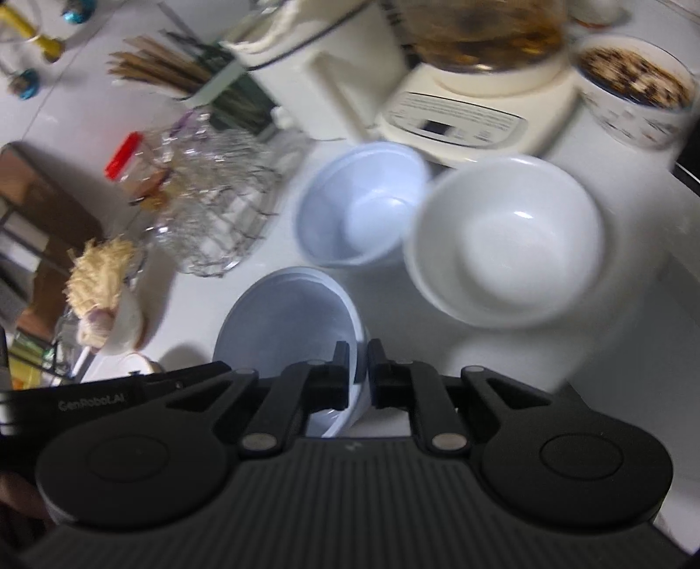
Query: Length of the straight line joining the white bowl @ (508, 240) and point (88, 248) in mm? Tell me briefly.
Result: Straight line: 560 mm.
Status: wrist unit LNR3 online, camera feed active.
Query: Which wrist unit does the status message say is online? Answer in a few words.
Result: Wrist unit LNR3
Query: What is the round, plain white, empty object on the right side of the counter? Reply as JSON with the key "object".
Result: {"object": "bowl"}
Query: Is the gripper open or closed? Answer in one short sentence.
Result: The gripper is almost closed, with only a narrow gap between its fingertips.
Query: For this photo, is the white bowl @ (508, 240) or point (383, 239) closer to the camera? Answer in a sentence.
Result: It looks like the white bowl @ (508, 240) is nearer.
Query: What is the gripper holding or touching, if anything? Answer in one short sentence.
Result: The gripper's fingertips are at the rim of a grey-blue bowl and seem to be gripping it.
